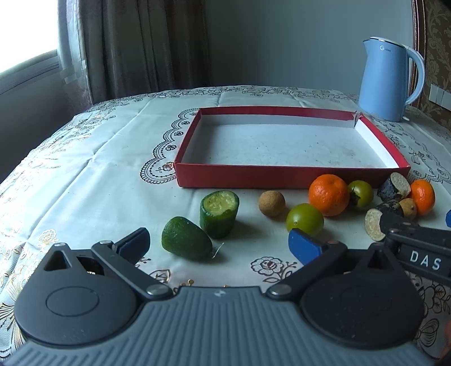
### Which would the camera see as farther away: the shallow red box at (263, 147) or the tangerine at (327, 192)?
the shallow red box

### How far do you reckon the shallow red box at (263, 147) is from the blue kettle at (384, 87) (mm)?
~435 mm

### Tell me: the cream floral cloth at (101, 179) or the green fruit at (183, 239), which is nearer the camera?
the green fruit

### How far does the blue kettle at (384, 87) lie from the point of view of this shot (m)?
~0.393 m

